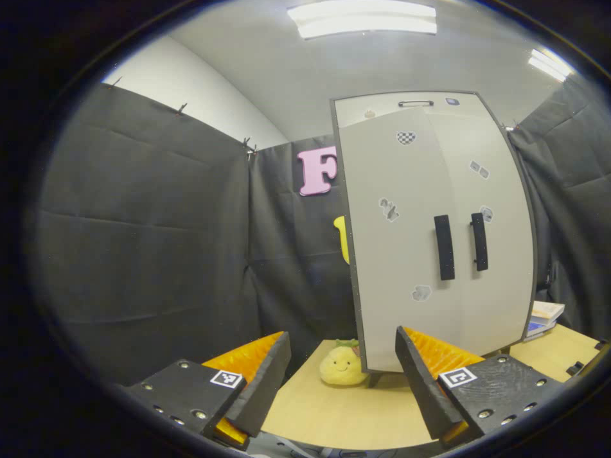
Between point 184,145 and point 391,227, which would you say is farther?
point 184,145

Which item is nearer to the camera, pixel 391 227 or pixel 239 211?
pixel 391 227

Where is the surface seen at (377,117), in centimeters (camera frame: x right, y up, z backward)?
(20.3, 38.6, -50.9)

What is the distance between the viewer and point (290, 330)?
111.7 centimetres

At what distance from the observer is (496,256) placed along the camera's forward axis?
337mm

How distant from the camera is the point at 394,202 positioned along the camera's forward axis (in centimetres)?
47.3

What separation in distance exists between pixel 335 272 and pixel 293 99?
274.9cm

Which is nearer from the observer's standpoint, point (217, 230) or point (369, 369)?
point (369, 369)

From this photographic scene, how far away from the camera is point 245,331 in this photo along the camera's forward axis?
1.013 m

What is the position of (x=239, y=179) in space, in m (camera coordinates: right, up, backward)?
(-0.466, 0.382, -1.335)

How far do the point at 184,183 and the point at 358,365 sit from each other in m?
1.224

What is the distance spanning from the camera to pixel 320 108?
2626 millimetres

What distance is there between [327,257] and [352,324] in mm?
465

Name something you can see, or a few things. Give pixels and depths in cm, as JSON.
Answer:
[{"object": "yellow plush toy", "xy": [342, 371], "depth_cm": 56.0}, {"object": "pale grey shoe cabinet", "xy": [440, 189], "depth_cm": 41.3}]

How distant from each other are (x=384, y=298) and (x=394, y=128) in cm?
53.5

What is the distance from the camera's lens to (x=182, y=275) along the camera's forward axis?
2.716 feet

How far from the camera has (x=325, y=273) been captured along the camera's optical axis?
1122mm

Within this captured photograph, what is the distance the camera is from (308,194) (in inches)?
49.00
